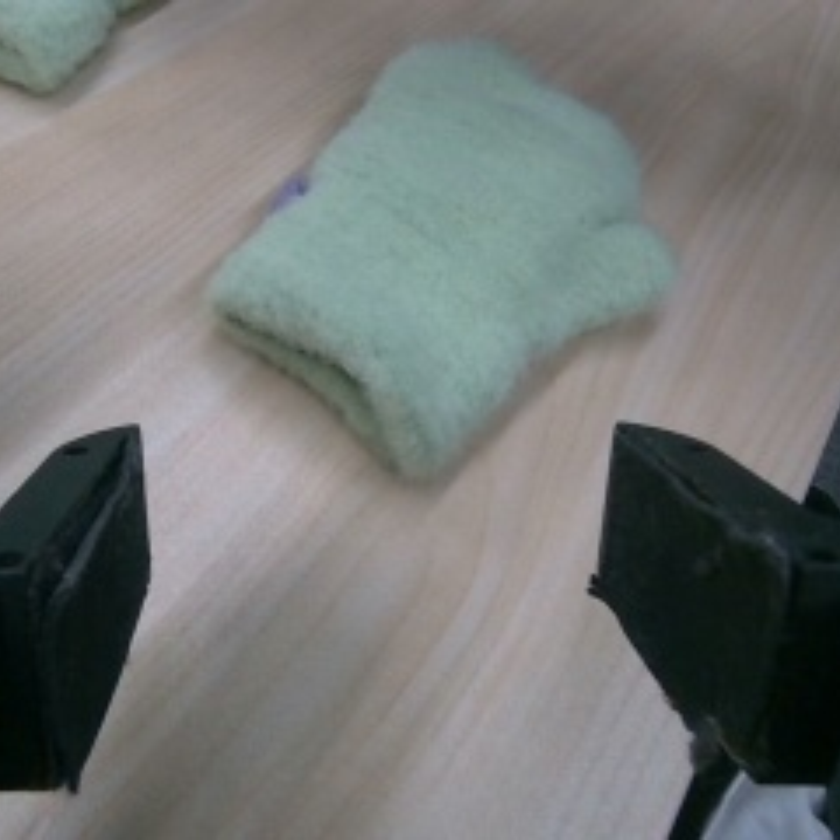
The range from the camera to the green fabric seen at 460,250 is 16 cm.
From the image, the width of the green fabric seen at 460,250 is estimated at 7 cm.
